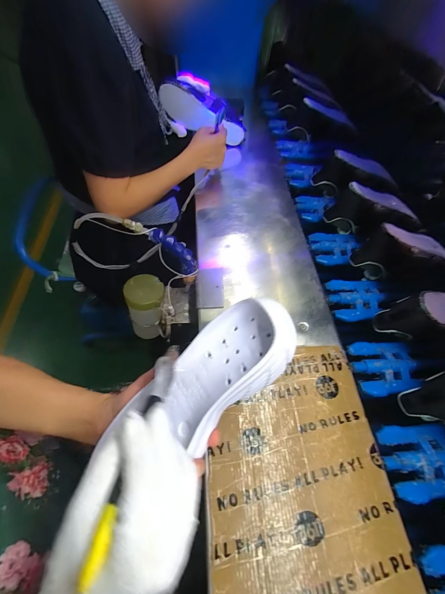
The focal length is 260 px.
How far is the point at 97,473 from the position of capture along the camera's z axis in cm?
18.7

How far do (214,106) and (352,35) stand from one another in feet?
1.982

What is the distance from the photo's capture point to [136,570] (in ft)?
0.484

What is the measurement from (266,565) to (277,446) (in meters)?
0.117

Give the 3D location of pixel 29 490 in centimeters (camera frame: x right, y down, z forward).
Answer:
(-22.2, 22.2, 30.1)

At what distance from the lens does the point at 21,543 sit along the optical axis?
0.874 ft

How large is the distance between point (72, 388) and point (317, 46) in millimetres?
1227

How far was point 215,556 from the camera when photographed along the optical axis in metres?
0.292

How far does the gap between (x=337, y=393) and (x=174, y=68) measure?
0.729 metres

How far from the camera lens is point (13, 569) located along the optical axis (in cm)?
25.4

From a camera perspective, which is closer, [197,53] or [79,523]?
[79,523]

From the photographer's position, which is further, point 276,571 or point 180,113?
point 180,113

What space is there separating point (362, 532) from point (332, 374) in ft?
0.608

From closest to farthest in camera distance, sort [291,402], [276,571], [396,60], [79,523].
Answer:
[79,523], [276,571], [291,402], [396,60]

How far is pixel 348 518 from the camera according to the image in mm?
315

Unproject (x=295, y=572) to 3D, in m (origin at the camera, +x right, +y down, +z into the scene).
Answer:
(0.080, 0.301, 0.287)

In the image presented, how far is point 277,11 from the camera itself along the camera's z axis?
0.791 metres

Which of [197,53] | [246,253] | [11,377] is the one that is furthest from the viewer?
[197,53]

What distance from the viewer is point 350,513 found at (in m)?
0.317

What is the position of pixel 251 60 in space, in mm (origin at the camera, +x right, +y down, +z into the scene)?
(93, -754, 836)

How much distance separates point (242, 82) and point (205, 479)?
115.1cm

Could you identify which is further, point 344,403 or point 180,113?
point 180,113

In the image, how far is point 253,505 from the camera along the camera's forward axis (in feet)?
1.038
